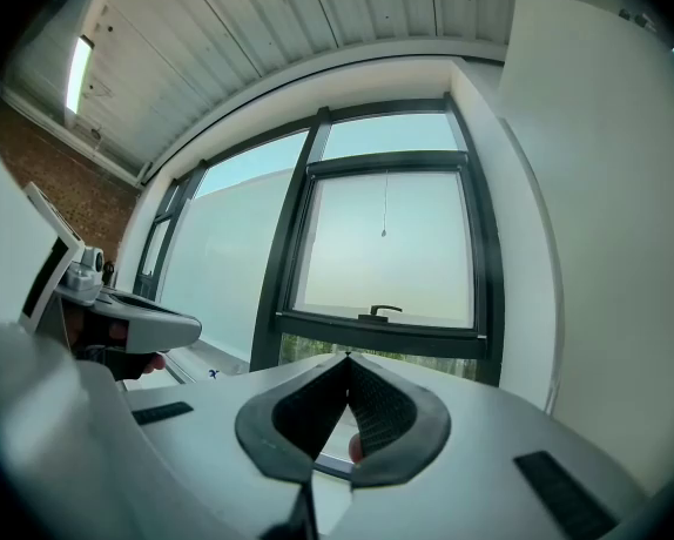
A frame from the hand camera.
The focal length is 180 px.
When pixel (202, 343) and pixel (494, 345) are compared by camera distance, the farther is pixel (202, 343).
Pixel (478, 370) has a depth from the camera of 19.6 in.
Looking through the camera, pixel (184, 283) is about 48.9 in away.
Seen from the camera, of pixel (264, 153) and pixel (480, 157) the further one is pixel (264, 153).
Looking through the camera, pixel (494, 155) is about 17.8 in away.
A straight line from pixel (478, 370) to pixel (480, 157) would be 35.9 in long.
